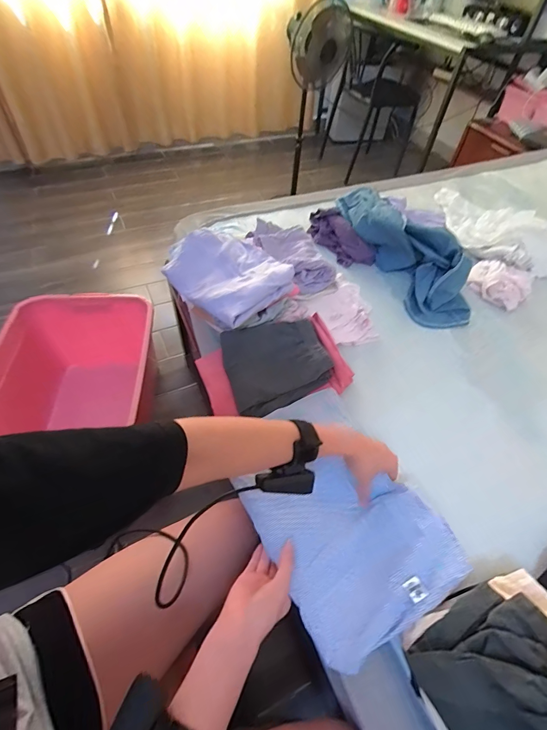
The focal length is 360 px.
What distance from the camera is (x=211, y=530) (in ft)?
1.836

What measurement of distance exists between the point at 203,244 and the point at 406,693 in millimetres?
727

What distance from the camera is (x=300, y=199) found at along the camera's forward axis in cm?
101.4

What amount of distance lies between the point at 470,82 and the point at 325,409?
245.5 cm

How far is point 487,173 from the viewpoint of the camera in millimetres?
1233

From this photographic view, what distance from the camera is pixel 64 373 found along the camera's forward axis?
1.261 m

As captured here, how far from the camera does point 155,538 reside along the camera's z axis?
53.8cm

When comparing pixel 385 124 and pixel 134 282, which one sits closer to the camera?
pixel 134 282

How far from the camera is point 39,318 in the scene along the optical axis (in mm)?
1160

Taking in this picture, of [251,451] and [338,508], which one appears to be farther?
[338,508]

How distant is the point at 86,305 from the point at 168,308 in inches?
16.78

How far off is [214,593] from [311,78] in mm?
1807

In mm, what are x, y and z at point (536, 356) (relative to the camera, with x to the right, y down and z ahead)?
(534, -16, 724)

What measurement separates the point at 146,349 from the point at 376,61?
2021 mm

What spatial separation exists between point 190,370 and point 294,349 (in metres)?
0.740

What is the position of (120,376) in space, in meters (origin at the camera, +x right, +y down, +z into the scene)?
(-0.555, 0.041, 1.295)

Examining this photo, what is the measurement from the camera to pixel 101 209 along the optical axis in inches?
75.92

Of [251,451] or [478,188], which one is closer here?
[251,451]

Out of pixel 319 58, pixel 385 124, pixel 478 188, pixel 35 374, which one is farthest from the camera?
pixel 385 124

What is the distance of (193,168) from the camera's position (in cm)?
219.9

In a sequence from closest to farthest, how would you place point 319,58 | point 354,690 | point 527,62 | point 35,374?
point 354,690
point 35,374
point 319,58
point 527,62

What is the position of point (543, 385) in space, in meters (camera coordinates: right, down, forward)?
(0.512, 0.039, 0.677)

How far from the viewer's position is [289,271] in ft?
2.130
